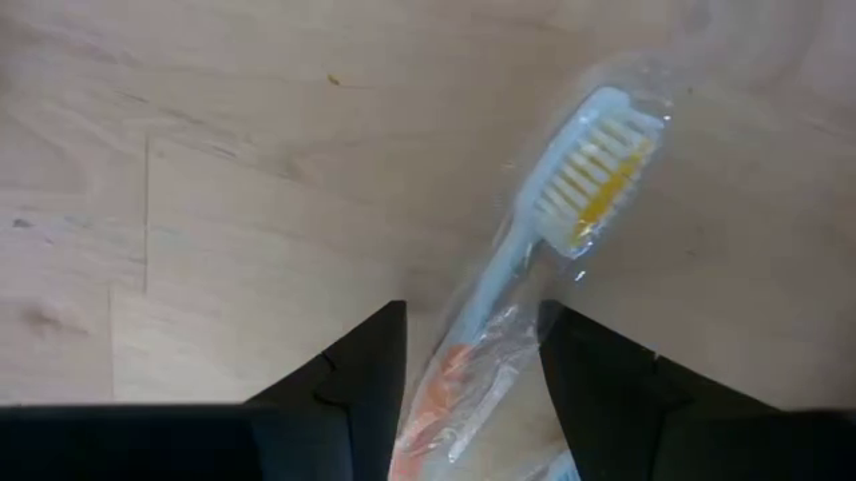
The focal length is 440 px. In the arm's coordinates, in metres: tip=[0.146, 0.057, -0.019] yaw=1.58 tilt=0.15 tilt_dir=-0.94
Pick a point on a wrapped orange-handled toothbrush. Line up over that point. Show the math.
Wrapped orange-handled toothbrush: pixel (562, 201)
Spot straight below the gripper: (471, 317)
Error right in the picture ≈ 0.016 m
Error up in the picture ≈ 0.035 m
Picture right, in the arm's axes = (cos(yaw), sin(yaw)) = (cos(1.58), sin(1.58)) = (-0.009, 1.000)
Picture up, in the arm's axes = (-sin(yaw), cos(yaw)) = (-1.000, -0.009)
Move = error right * picture right + error up * picture up = 0.016 * (-0.009, 1.000) + 0.035 * (-1.000, -0.009) = (-0.035, 0.016) m
Target = tip + move = (0.146, 0.057) + (-0.035, 0.016) = (0.111, 0.073) m
Length of the move = sqrt((-0.035)^2 + 0.016^2) = 0.038 m
Already lined up (within 0.02 m)? 0.038 >= 0.02, so no
